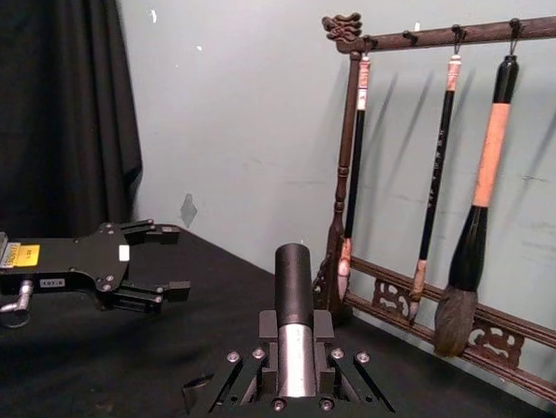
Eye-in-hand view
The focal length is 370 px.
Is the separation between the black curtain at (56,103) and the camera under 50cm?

no

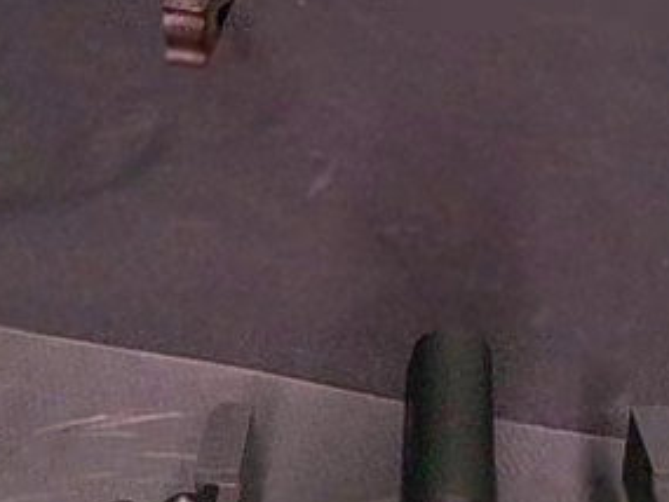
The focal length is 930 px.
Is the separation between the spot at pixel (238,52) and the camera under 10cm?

no

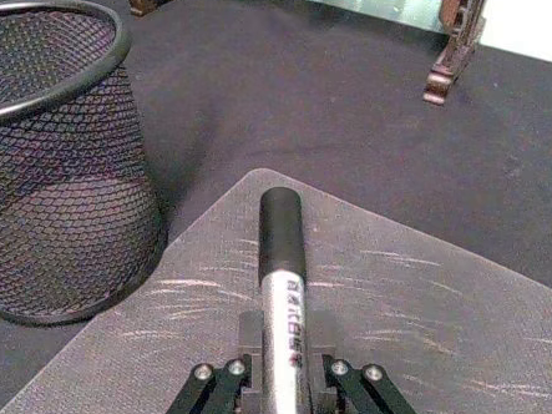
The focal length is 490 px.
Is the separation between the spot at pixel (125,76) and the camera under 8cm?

no

